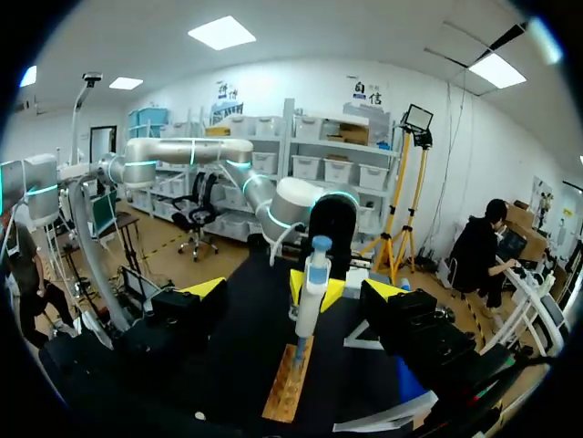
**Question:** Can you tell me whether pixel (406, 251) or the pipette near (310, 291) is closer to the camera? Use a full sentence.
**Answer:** Between pixel (406, 251) and the pipette near (310, 291), the one that comes first in depth is the pipette near (310, 291).

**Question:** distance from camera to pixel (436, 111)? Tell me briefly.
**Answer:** The camera is separated from pixel (436, 111) by 1.73 metres.

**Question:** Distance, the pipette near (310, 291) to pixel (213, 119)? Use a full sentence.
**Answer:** The actual distance between the pipette near (310, 291) and pixel (213, 119) is close to 3.08 metres.

